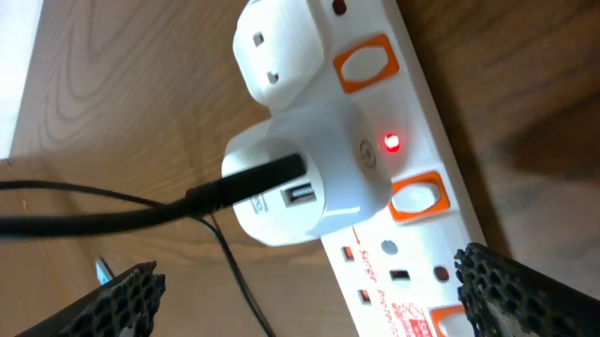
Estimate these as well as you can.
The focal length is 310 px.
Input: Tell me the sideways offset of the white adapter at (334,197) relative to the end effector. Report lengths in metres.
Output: right 0.012
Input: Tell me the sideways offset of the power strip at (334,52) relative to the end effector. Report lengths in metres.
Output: right 0.014
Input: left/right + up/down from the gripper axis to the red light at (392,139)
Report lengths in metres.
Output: right 0.036 / up 0.033
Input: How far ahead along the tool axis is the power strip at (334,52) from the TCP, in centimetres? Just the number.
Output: 5.3
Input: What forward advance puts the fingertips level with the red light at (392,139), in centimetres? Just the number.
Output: 3.7
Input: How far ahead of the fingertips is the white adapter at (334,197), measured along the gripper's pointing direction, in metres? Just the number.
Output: 0.012
